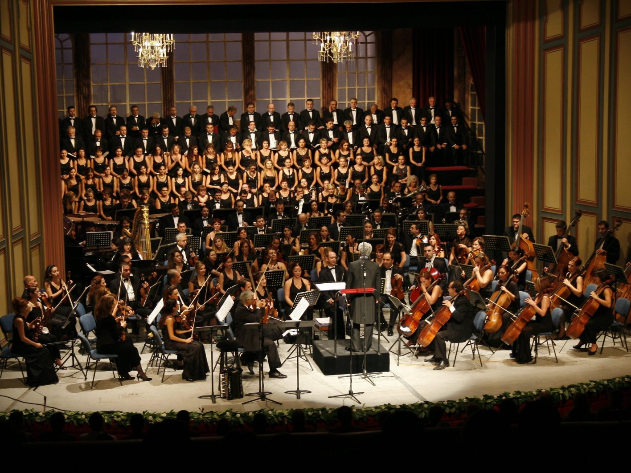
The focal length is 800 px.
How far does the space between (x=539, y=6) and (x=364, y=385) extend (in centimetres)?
746

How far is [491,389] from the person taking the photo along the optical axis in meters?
8.12

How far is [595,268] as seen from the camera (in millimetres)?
10136

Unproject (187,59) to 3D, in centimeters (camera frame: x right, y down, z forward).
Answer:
(-291, -403, 1800)

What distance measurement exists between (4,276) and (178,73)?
30.5 ft

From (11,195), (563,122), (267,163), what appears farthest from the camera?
(267,163)

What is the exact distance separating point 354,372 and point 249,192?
257 inches

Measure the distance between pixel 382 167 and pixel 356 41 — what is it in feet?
14.1

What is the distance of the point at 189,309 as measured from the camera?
8.81 meters

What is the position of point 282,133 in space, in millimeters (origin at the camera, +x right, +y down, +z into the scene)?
(-660, -2078, 16010)

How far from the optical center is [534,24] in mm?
12886

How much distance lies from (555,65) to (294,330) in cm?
638

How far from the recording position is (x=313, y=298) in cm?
885

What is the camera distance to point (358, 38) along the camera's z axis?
718 inches

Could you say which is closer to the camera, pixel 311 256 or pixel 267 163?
pixel 311 256

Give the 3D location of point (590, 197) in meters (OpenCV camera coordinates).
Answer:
(4.06, -0.58, 11.76)

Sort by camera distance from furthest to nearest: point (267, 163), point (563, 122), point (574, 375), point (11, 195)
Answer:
point (267, 163) → point (563, 122) → point (11, 195) → point (574, 375)

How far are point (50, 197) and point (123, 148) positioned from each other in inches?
147

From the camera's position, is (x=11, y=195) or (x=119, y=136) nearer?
(x=11, y=195)

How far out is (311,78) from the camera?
1830 centimetres

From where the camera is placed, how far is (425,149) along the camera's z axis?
15.8 metres

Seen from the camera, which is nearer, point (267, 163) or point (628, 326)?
point (628, 326)

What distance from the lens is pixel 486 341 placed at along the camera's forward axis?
960 centimetres
